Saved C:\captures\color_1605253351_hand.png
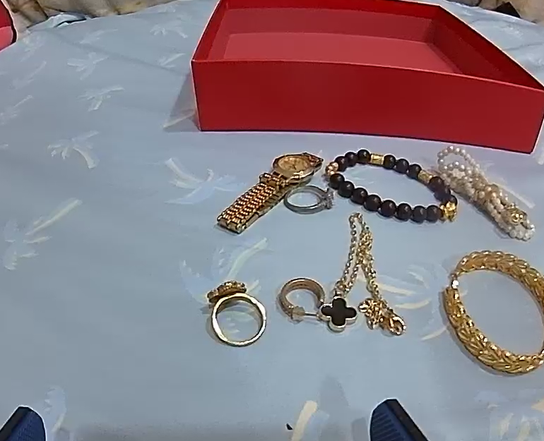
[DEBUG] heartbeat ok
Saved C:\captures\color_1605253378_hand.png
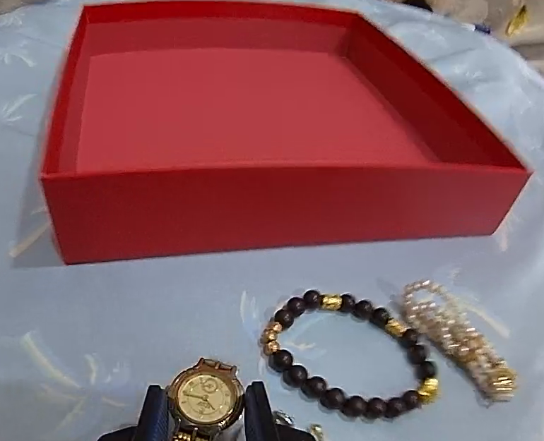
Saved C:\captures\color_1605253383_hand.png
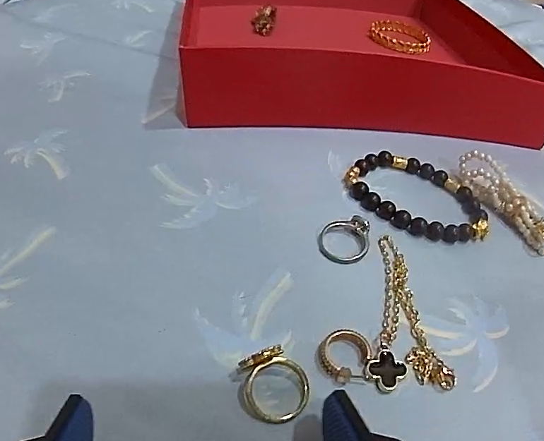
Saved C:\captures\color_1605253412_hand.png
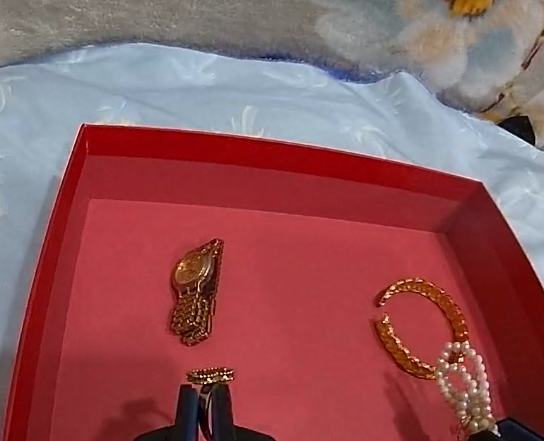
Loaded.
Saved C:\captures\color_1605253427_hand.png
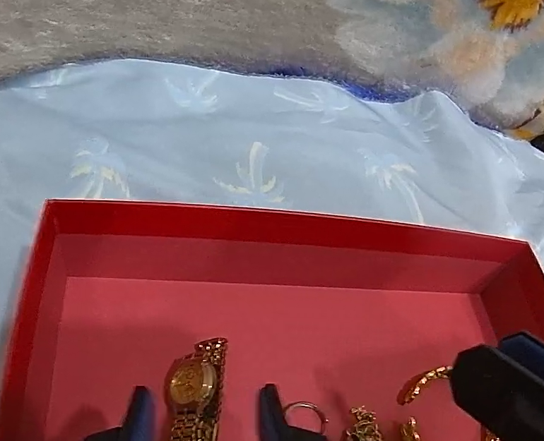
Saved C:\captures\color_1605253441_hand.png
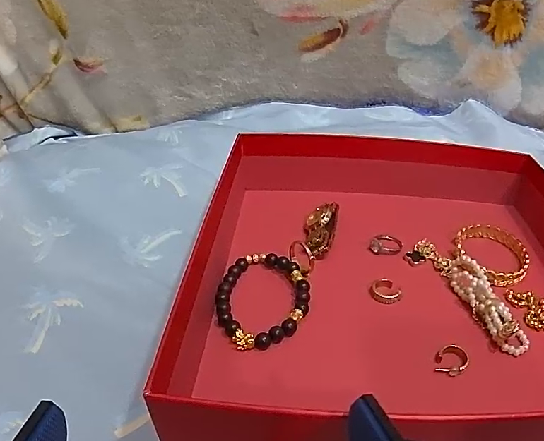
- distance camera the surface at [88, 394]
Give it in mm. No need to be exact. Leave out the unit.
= 179
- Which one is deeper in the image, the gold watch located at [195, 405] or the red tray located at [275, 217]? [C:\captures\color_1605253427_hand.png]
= red tray
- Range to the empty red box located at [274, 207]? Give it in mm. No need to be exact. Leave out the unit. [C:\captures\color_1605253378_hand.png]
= 180
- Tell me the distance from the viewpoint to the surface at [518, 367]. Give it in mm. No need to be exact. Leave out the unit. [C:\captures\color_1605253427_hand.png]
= 92
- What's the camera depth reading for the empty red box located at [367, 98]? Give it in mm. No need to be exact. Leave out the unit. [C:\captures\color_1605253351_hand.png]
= 260
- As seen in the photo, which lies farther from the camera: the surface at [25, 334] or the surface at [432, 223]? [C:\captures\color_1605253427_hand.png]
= surface at [432, 223]
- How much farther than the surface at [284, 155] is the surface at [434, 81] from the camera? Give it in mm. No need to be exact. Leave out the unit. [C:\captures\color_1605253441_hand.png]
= 112
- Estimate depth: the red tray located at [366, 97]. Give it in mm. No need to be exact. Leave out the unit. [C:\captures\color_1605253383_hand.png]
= 229
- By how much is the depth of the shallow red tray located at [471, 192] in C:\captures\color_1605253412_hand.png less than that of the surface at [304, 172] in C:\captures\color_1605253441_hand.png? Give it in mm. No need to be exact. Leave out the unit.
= 74
